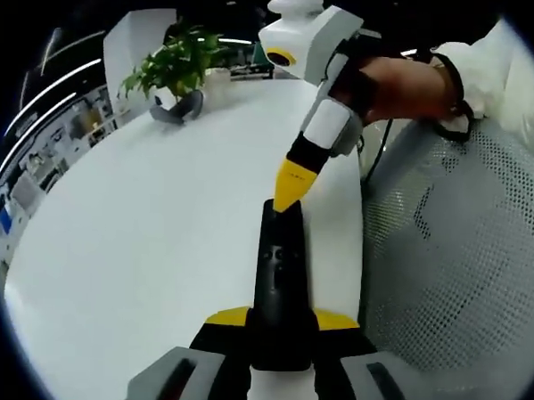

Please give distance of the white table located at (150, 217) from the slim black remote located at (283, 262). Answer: Approx. 0.176 m
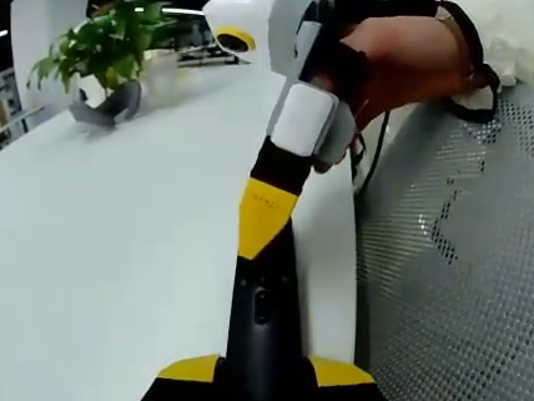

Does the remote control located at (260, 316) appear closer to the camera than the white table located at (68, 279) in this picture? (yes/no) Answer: Yes
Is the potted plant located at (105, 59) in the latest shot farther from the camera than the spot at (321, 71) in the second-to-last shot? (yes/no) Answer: Yes
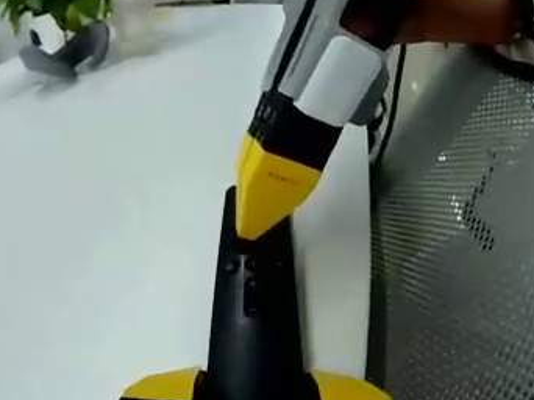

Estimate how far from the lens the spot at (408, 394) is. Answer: Approx. 0.125 m
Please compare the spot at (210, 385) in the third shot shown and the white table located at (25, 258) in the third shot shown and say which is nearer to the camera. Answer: The spot at (210, 385) in the third shot shown
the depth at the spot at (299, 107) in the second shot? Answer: Approx. 0.108 m
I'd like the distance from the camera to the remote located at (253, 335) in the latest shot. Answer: Approx. 0.115 m
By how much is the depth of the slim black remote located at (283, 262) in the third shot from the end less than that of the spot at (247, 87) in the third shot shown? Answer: 0.259 m
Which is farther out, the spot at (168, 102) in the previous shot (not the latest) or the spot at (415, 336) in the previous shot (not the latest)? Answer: The spot at (168, 102) in the previous shot (not the latest)
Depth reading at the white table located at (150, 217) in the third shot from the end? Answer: Approx. 0.199 m
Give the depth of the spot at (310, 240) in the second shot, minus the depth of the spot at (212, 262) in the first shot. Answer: 0.038 m
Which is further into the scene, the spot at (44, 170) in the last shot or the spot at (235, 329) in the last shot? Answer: The spot at (44, 170) in the last shot
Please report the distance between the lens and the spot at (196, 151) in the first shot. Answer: Approx. 0.319 m
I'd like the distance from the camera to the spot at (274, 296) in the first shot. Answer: Approx. 0.103 m
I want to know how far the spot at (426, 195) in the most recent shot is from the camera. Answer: Approx. 0.183 m
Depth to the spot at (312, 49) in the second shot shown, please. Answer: Approx. 0.103 m
